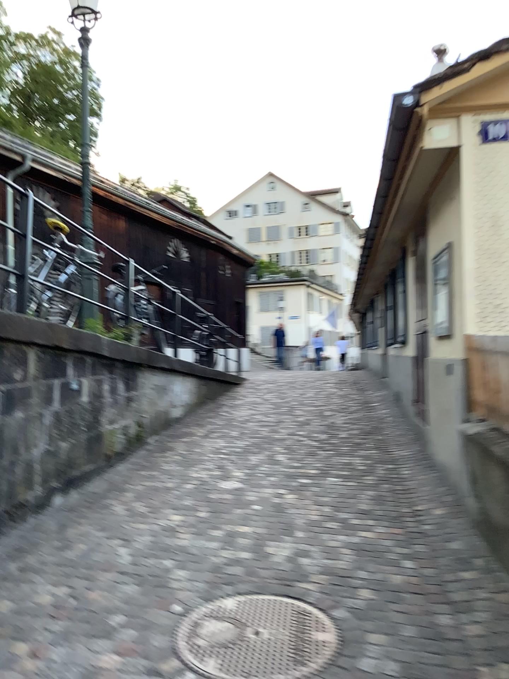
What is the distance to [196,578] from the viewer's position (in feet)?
9.87

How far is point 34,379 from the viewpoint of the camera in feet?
13.3

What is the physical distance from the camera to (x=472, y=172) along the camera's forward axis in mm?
4016

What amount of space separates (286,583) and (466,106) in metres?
3.40

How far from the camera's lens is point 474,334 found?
155 inches

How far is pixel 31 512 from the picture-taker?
3.97 m

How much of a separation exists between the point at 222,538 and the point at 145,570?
0.59 m

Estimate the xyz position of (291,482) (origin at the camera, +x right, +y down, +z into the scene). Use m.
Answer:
(0.32, 1.26, 4.72)

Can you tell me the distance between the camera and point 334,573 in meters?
3.06

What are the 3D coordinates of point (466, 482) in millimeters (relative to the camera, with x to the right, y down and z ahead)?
(1322, 933, 3508)

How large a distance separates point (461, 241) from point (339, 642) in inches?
113

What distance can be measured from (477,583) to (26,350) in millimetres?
3150

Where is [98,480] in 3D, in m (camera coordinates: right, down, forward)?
(-1.31, 1.24, 4.76)

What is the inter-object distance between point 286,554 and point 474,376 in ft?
5.43

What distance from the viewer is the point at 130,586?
2.92m

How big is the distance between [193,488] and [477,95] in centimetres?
364

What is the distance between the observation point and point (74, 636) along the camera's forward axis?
2.45 m

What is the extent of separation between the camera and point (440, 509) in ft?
13.1
